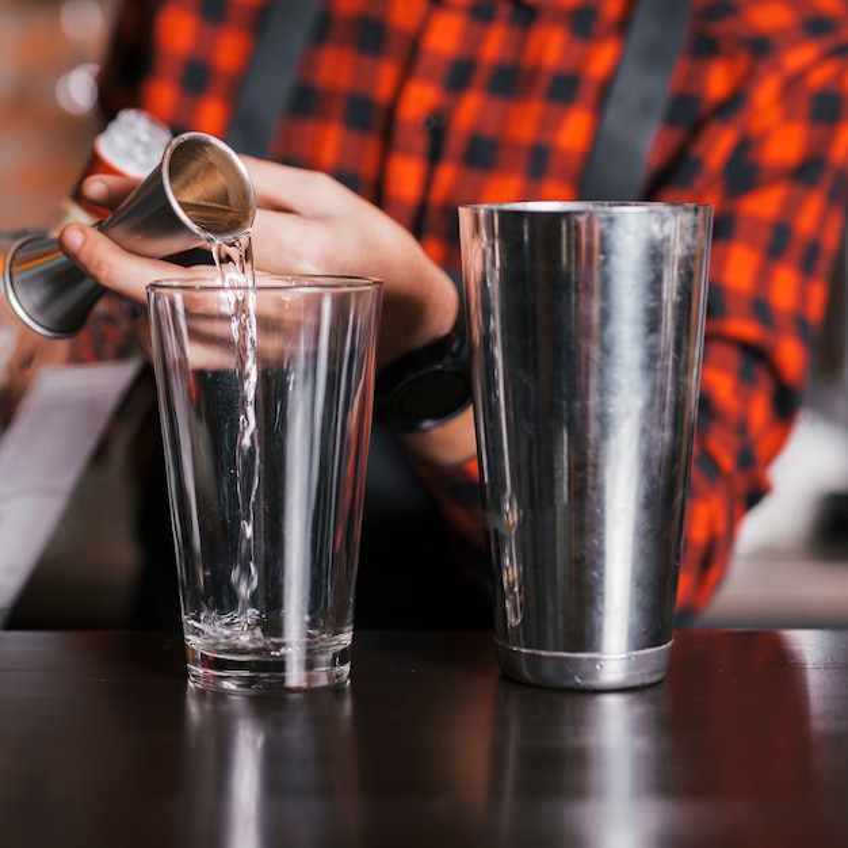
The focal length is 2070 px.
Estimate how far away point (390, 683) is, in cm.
75.6
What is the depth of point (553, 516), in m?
0.75
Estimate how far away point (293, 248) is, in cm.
93.7
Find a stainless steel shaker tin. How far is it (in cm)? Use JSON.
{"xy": [585, 426], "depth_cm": 74.1}
